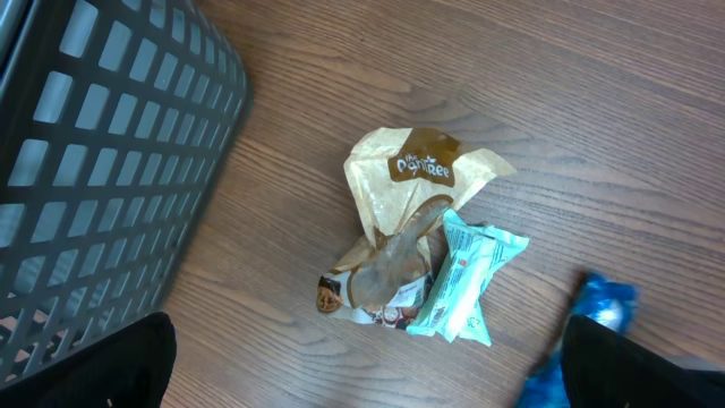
Suppose you drive the end effector forward by 20 inches. Would you still come up short of the blue bar wrapper seen at x=605, y=304? no
How far does the hand have to reach forward to get level with the tan packet seen at x=414, y=169? ~8.8 inches
Does the teal packet seen at x=484, y=247 appear on the right-hand side relative to the gripper? yes
So if I just push forward from here, do I pass within 1.4 inches of the tan packet seen at x=414, y=169? no
does the tool need to go right to center on the blue bar wrapper seen at x=605, y=304 yes
